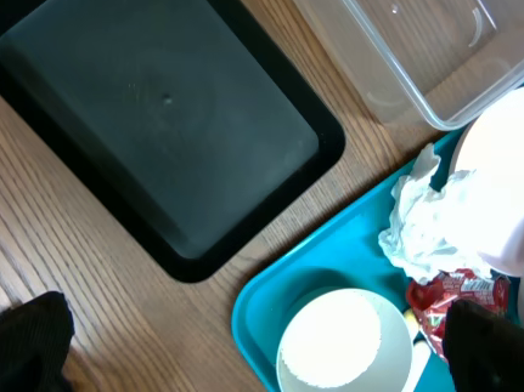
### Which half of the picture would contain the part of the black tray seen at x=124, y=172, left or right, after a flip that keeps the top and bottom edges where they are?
right

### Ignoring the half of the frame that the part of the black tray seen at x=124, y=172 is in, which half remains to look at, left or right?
right

